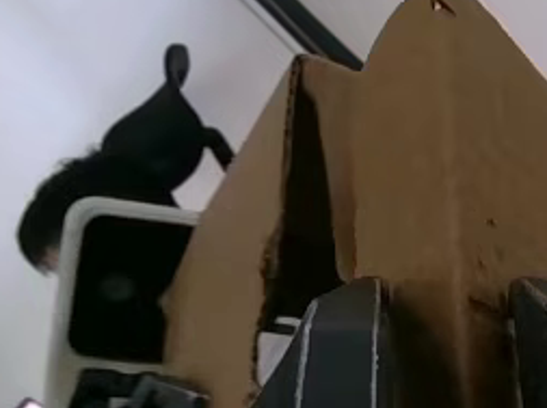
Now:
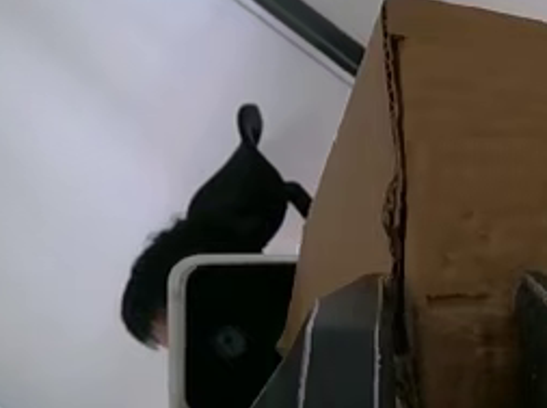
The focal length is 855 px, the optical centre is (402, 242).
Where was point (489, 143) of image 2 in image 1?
moved
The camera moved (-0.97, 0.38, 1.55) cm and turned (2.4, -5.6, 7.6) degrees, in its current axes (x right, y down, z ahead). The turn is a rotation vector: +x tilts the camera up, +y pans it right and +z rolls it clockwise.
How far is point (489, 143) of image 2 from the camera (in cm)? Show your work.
Same point in image 1: it moved, so can't triangulate
Depth ≈ 11.4 cm
